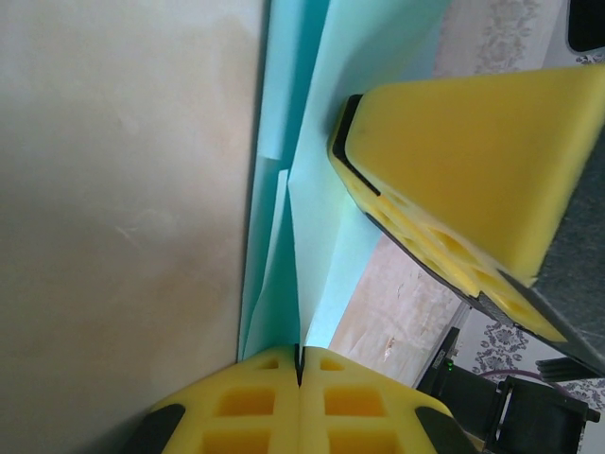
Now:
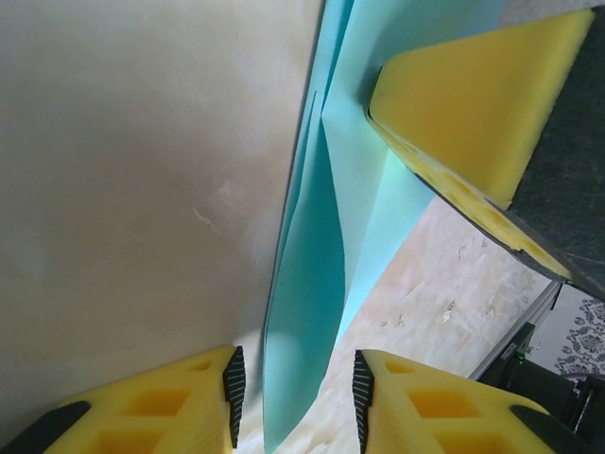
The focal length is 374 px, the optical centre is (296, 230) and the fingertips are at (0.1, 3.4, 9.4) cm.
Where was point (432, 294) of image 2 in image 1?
[373, 340]
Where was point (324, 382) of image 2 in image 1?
out of view
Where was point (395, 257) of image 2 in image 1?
[342, 318]
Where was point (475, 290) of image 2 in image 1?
[412, 319]
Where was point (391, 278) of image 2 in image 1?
[338, 339]
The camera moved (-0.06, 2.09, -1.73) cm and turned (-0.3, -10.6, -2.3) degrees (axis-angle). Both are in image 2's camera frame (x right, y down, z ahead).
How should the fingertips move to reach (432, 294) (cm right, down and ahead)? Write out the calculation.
Match in image 1: (373, 340)
Lens distortion: small
With the camera's turn undone = (373, 340) rotated by (0.3, 10.6, 2.3) degrees = (444, 349)
Shift in y = 349 - 294 = 55 px
Pixels from centre = 349 - 230 = 119 px
Depth = (focal length * move down - pixels from centre * move ahead) / shift = (374 * 2.09 - 119 * (-1.73)) / 55 = (781.66 - (-205.87)) / 55 = 987.53 / 55 = 18.0 cm
Right of the camera = (x - centre x) * depth / focal length = (432 - 296) * 18.0 / 374 = 6.5 cm
Down from the camera = (y - centre y) * depth / focal length = (294 - 230) * 18.0 / 374 = 3.1 cm
Offset = (right, down, depth) - fingertips = (6.5, 3.1, 18.0) - (0.1, 3.4, 9.4) = (6.4, -0.3, 8.6) cm
Would the fingertips close on that exact spot? no
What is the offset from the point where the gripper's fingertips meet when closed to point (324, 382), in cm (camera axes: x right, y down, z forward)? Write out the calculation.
Match in image 1: out of view, so can't triangulate
Depth ≈ 13.3 cm
Right of the camera = (x - centre x) * depth / focal length = (324 - 296) * 13.3 / 374 = 1.0 cm
Down from the camera = (y - centre y) * depth / focal length = (382 - 230) * 13.3 / 374 = 5.4 cm
Offset = (right, down, depth) - fingertips = (1.0, 5.4, 13.3) - (0.1, 3.4, 9.4) = (0.9, 2.0, 3.9) cm
Would the fingertips close on that exact spot? no
